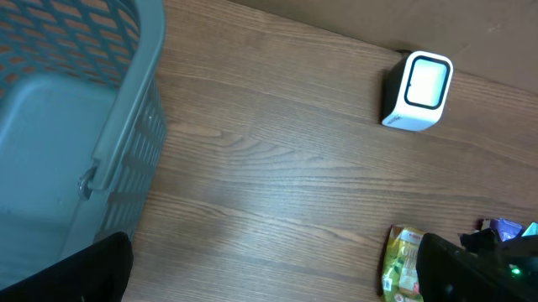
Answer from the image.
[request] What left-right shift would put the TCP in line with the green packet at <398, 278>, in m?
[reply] right 0.209 m
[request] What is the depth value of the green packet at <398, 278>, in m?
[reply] about 0.442 m
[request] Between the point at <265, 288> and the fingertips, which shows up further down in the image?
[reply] the point at <265, 288>
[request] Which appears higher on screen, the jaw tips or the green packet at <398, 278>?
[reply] the jaw tips
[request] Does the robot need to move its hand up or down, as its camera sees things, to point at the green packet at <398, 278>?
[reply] down
